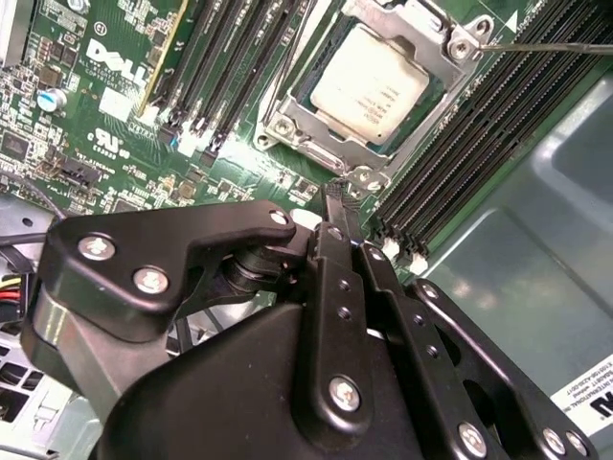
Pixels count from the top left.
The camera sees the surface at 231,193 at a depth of 20.1 centimetres.
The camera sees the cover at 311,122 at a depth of 17.5 centimetres.
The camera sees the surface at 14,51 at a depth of 15.7 centimetres.
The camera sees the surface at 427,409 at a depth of 7.2 centimetres.
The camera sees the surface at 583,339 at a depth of 13.3 centimetres.
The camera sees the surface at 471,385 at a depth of 10.4 centimetres.
